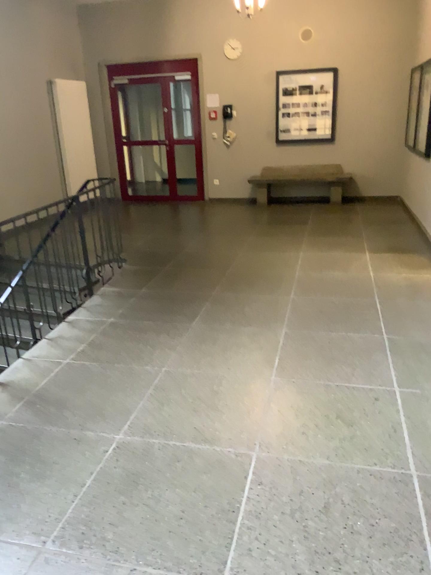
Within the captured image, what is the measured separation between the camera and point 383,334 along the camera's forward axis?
327cm

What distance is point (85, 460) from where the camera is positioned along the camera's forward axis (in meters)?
2.20

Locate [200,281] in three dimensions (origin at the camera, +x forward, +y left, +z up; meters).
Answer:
(4.46, 0.14, 0.00)

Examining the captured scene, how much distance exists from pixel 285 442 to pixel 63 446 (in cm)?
107

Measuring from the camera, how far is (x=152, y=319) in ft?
12.2

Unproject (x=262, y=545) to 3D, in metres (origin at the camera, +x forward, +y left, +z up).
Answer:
(1.75, -0.18, -0.97)

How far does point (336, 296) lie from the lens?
3.96m

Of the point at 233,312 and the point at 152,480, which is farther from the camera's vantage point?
the point at 233,312

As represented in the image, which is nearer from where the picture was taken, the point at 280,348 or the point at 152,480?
the point at 152,480

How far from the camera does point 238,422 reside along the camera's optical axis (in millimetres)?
2436

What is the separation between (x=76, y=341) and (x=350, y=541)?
228cm

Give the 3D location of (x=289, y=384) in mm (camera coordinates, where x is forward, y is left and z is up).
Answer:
(2750, -433, -594)

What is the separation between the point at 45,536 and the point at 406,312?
2836 mm

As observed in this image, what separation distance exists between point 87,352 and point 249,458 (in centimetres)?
151

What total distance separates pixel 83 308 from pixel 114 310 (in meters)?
0.29

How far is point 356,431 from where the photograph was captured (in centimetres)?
231

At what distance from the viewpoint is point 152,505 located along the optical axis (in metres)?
1.93

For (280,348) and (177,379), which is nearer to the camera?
(177,379)

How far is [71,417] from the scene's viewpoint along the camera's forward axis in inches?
99.6

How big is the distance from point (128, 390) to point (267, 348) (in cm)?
97

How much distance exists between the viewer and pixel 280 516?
1.85 meters

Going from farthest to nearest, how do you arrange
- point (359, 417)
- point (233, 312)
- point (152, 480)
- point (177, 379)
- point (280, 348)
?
1. point (233, 312)
2. point (280, 348)
3. point (177, 379)
4. point (359, 417)
5. point (152, 480)

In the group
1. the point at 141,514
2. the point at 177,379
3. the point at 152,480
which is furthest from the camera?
the point at 177,379
